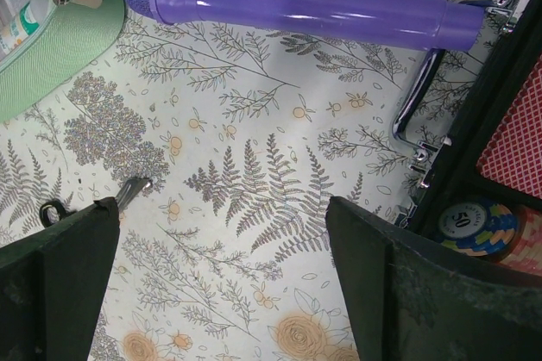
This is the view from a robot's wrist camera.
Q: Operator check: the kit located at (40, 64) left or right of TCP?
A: Left.
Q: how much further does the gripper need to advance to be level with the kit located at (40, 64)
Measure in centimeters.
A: About 16.9 centimeters.
